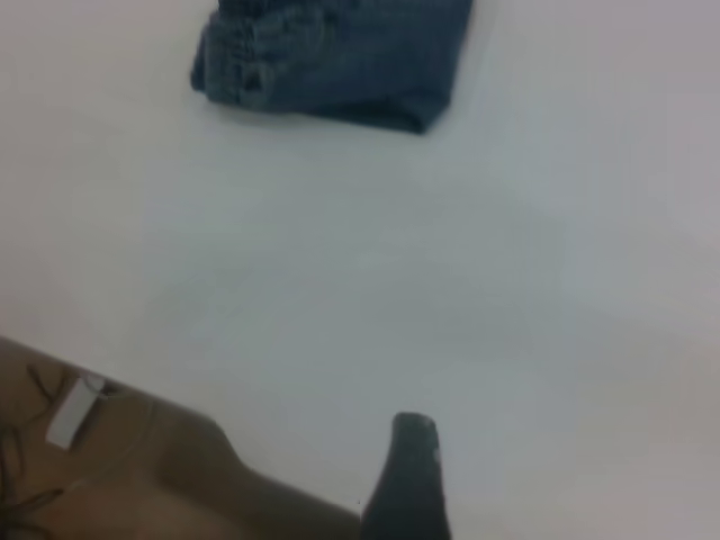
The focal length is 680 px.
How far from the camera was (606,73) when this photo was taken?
0.62m

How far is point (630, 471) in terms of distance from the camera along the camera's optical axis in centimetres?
45.6

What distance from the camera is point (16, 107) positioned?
0.72 meters

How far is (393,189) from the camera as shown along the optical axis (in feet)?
1.95

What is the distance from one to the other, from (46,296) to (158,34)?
31.4cm

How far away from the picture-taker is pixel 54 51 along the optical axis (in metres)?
0.75

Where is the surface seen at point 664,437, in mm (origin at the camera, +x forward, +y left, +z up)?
(463, -208, -108)

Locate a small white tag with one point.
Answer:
[74,412]

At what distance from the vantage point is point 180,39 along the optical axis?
0.73 meters

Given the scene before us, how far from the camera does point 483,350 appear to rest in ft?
1.68

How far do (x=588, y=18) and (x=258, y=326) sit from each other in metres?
0.43

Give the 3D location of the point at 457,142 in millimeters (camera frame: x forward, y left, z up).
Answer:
(609, -92, 119)

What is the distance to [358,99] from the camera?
2.061ft

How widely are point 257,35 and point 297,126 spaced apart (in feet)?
0.32

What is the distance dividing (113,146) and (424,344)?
14.57 inches
